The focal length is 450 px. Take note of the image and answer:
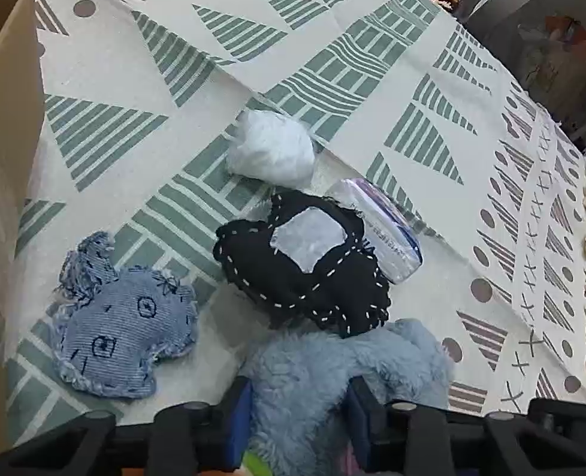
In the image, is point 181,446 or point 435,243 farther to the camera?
point 435,243

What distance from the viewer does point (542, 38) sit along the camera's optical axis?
28.64 inches

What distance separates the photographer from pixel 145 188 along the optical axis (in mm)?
211

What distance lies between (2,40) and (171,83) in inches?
5.63

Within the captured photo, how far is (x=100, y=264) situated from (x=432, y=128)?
0.882 feet

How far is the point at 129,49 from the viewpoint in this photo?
0.245m

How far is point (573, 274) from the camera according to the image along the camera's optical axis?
0.369 m

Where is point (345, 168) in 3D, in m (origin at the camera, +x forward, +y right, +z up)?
(0.260, 0.031, 0.041)

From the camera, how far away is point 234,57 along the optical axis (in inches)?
11.38

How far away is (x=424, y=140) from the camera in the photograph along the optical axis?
1.054 ft

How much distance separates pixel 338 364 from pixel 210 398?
66mm

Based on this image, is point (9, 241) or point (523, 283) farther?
point (523, 283)

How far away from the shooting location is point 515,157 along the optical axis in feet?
1.290

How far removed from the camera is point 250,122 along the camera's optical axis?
22.0 centimetres

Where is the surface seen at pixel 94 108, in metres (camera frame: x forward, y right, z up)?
(0.224, -0.110, 0.074)

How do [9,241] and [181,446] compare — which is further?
[9,241]

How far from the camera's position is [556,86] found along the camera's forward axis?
73.7 centimetres

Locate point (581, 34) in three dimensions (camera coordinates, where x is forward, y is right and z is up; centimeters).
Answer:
(67.1, 55.5, 41.4)

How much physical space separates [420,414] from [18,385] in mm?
145

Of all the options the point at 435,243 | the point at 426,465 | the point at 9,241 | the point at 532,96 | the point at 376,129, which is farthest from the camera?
the point at 532,96

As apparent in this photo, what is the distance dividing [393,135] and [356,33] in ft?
0.438

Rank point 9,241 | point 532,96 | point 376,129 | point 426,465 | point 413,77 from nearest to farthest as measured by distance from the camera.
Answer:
point 426,465 → point 9,241 → point 376,129 → point 413,77 → point 532,96
